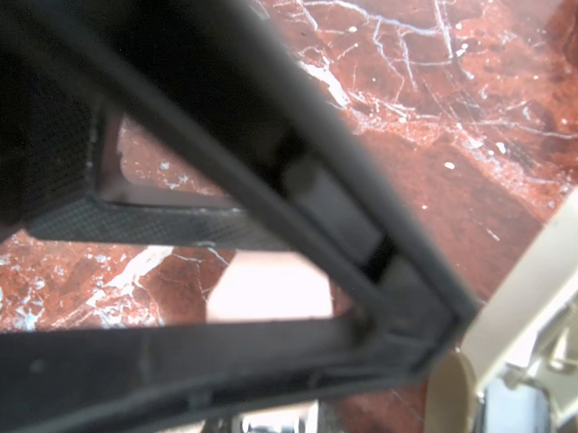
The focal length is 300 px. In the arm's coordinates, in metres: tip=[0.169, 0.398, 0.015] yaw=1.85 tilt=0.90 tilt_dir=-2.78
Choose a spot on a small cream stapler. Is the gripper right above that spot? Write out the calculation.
Small cream stapler: pixel (541, 300)
Where the gripper would land: (268, 413)
Gap right in the image ~ 0.062 m
Gap up in the image ~ 0.022 m
Image right, in the arm's axes = (cos(yaw), sin(yaw)) = (cos(1.85), sin(1.85)) = (-0.276, 0.961)
Image up, in the arm's axes = (-sin(yaw), cos(yaw)) = (-0.961, -0.276)
Move = gap right * image right + gap up * image up = 0.062 * (-0.276, 0.961) + 0.022 * (-0.961, -0.276) = (-0.038, 0.054) m
New position = tip + move = (0.169, 0.398) + (-0.038, 0.054) = (0.131, 0.452) m
Length of the move = sqrt((-0.038)**2 + 0.054**2) = 0.066 m
Lined up (within 0.02 m)? 0.066 >= 0.02, so no
